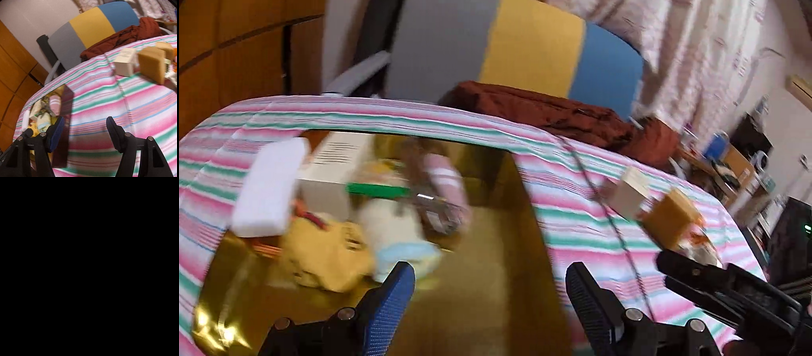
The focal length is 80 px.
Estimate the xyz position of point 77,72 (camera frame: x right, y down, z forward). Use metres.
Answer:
(-0.052, -0.078, 0.399)

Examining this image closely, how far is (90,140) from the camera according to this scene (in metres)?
0.161

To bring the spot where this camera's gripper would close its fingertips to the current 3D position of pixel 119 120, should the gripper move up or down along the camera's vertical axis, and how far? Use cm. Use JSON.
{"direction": "down", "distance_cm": 2.1}

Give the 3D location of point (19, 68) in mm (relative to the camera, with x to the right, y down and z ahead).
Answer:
(-925, -304, 832)

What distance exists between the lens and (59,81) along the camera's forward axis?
1.527 feet

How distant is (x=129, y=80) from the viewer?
0.697 ft

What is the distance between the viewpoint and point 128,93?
19.0cm

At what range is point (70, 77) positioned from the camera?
0.410 meters

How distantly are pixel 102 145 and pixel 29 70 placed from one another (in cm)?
128.9

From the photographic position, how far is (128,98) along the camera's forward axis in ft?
0.600

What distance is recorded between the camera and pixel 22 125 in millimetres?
415

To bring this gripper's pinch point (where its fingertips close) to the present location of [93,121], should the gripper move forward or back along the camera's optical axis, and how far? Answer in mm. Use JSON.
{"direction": "forward", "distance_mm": 67}

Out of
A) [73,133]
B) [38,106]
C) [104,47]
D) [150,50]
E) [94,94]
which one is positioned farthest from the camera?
[104,47]

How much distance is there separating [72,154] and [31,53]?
1511 millimetres

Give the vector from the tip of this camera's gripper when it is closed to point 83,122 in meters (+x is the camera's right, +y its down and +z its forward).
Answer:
(-0.008, 0.040, 0.080)

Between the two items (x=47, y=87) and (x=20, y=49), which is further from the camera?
(x=20, y=49)

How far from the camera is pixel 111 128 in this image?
8.6cm

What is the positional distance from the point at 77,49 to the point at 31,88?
77.9 centimetres

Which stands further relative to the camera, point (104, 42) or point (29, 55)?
point (29, 55)

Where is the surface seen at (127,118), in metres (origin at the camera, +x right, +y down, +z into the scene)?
(0.083, 0.061, 0.155)

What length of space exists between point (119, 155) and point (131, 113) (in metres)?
0.090

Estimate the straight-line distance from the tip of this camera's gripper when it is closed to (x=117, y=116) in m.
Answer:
0.085

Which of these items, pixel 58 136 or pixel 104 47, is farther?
pixel 104 47

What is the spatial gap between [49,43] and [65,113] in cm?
99.9

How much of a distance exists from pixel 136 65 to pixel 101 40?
672mm

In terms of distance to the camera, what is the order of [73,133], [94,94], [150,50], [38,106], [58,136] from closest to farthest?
[58,136]
[150,50]
[73,133]
[94,94]
[38,106]

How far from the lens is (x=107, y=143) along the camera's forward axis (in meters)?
0.140
